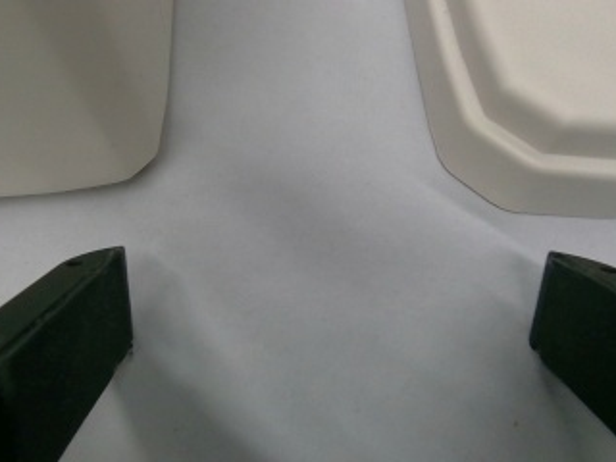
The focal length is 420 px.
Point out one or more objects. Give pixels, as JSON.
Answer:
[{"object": "lid", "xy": [555, 95]}]

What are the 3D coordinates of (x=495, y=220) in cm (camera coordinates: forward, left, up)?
(14.6, -6.4, 0.4)

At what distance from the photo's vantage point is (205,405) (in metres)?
0.115

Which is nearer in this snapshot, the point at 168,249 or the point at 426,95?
the point at 168,249

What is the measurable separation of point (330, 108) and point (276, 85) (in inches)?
0.92

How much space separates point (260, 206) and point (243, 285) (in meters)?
0.028

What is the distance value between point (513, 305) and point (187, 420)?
0.340ft

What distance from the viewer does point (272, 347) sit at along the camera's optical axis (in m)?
0.124

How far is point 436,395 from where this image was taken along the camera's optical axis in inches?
4.78

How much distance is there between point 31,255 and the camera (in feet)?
0.410

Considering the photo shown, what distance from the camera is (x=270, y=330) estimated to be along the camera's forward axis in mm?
126

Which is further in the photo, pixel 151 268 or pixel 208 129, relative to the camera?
pixel 208 129

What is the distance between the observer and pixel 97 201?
139 mm

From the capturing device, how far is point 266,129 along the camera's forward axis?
0.155m

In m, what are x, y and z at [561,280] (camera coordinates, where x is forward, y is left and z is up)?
(0.088, -0.052, -0.010)

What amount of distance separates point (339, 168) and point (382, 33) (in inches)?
2.67

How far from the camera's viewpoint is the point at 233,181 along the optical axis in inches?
5.74
